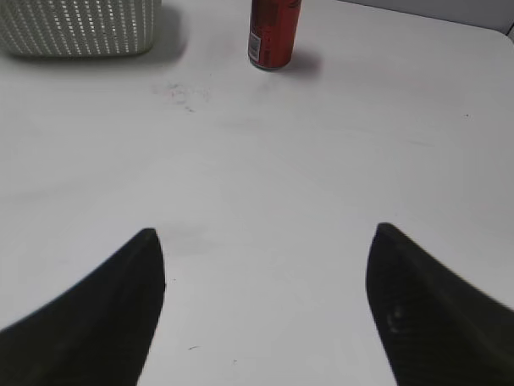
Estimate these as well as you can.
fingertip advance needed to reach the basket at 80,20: 366mm
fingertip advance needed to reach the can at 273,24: 383mm
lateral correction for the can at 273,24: right
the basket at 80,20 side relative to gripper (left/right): left
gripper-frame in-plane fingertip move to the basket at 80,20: 187mm to the left, 38mm up
